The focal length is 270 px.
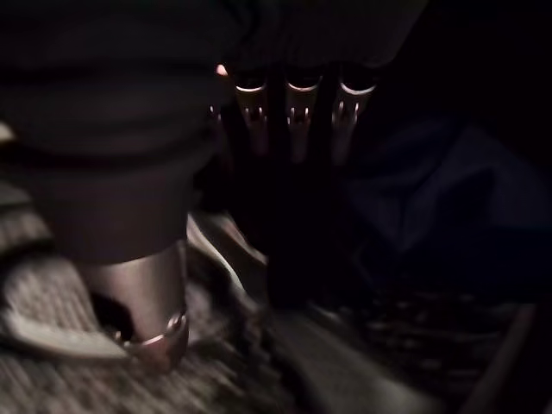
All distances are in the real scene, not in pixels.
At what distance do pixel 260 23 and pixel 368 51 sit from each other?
1.22 inches

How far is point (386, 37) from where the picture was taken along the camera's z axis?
0.234 ft

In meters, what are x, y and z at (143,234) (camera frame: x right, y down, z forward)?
(-0.028, 0.003, 0.064)

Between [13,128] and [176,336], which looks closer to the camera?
[13,128]

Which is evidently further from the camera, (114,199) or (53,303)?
(53,303)

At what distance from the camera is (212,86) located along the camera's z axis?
0.056m

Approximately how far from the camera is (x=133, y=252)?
0.065m

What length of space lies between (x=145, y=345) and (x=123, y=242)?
3.7 centimetres

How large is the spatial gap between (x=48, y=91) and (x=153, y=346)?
2.75 inches

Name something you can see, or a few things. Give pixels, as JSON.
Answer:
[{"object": "dark blue garment", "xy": [431, 198]}]

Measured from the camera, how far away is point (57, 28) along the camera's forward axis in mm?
37

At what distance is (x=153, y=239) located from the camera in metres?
0.066

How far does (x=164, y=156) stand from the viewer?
0.056 metres

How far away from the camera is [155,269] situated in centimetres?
7.1

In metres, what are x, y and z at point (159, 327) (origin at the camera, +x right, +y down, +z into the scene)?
(-0.030, 0.032, 0.081)

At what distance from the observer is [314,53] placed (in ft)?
0.248

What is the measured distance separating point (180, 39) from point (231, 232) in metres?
0.106

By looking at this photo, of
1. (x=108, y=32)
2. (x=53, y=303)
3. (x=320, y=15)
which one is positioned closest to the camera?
(x=108, y=32)
